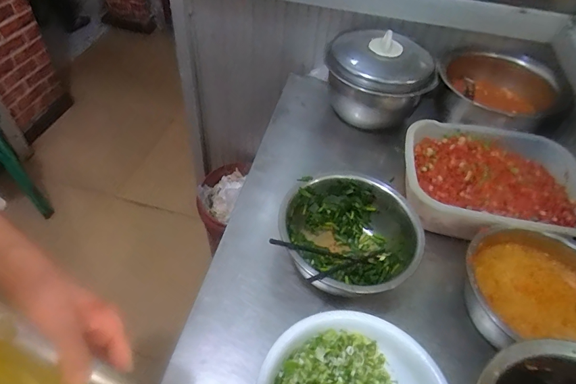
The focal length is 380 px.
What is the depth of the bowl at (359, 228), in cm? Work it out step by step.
Opposite edges: (276, 240), (425, 240)
Real size: about 25.5 cm
Size in the image = 425 - 276 = 149 px
Depth = focal length * real size / size in the image = 380 * 25.5 / 149 = 65.0 cm
